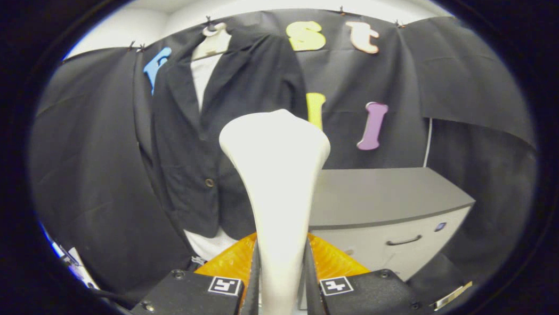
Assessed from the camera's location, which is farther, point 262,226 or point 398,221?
point 398,221

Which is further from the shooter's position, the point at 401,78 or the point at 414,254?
the point at 401,78

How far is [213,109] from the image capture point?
36.1 cm

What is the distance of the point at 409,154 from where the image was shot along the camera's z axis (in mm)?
792

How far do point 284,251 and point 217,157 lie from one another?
32.5 cm

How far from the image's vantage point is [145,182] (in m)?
0.871

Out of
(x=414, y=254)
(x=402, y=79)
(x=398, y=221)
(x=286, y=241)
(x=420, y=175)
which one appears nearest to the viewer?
(x=286, y=241)

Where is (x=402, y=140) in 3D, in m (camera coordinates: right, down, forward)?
(0.677, -0.122, 0.790)

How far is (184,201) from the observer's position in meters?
0.420

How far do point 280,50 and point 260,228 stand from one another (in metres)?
0.424

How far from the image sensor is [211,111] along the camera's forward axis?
0.362 metres

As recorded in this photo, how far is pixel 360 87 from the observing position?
0.734m

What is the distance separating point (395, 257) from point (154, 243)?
1410 mm

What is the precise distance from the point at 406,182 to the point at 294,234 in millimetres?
523

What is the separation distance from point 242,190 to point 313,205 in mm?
170

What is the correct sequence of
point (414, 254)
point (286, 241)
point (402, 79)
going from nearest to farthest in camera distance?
point (286, 241) < point (414, 254) < point (402, 79)

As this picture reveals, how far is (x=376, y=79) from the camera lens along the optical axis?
0.712 meters

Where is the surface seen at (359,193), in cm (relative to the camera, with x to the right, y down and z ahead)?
(21.5, 10.5, 42.2)

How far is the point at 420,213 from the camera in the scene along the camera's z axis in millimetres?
294

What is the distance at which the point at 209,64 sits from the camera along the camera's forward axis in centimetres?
34.5

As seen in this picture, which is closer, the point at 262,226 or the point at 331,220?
the point at 262,226

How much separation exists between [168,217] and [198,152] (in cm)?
101.9

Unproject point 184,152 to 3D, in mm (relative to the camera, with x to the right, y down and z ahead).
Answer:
(-236, -18, 390)
